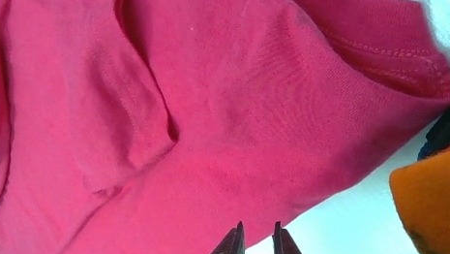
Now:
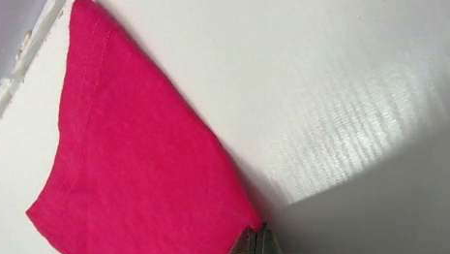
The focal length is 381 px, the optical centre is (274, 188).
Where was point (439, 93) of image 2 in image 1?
out of view
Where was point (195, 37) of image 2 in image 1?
out of view
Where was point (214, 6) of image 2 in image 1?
out of view
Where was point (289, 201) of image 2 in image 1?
out of view
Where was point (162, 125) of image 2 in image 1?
out of view
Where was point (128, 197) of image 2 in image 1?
out of view
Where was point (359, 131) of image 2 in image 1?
out of view
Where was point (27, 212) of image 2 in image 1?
out of view
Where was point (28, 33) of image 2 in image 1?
out of view
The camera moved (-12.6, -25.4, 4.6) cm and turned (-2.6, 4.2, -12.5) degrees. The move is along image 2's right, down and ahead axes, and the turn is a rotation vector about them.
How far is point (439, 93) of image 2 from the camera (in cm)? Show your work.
Match in image 1: out of view, so can't triangulate
Depth ≈ 9.9 cm
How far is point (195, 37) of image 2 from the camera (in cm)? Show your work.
Match in image 1: out of view, so can't triangulate
Depth ≈ 14.0 cm
